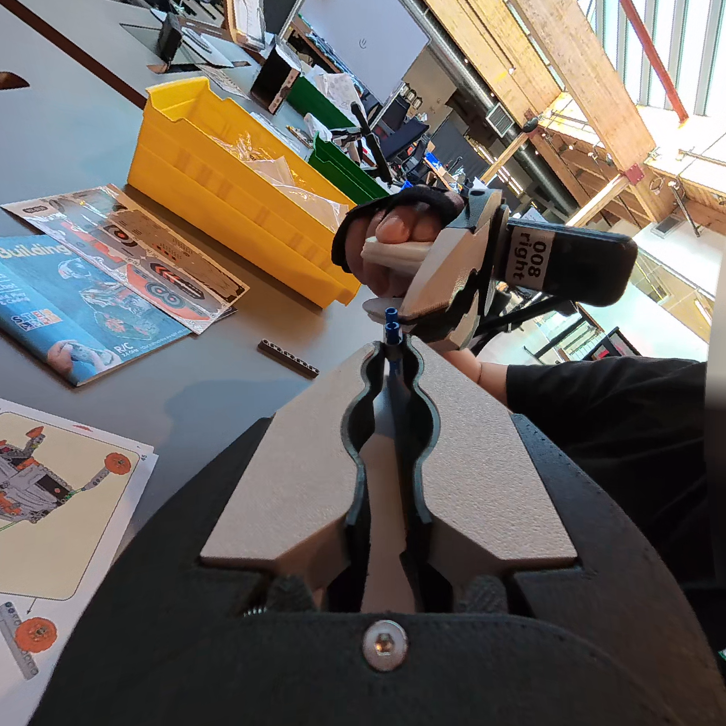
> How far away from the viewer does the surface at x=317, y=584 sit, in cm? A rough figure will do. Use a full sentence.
The surface at x=317, y=584 appears at a camera distance of 7 cm.
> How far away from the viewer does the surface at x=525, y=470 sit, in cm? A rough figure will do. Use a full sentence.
The estimated depth of the surface at x=525, y=470 from the camera is 8 cm.
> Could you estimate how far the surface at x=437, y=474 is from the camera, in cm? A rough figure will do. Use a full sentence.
The surface at x=437, y=474 lies at roughly 8 cm from the camera.
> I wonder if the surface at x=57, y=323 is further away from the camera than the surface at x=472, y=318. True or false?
true
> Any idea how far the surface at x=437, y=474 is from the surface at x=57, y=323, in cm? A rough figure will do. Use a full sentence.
The surface at x=437, y=474 and the surface at x=57, y=323 are 31 cm apart.
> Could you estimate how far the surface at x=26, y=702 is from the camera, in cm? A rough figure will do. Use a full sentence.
The depth of the surface at x=26, y=702 is 16 cm.
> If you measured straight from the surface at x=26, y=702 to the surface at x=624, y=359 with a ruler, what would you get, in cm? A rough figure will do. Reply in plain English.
Straight-line distance, the surface at x=26, y=702 to the surface at x=624, y=359: 52 cm.
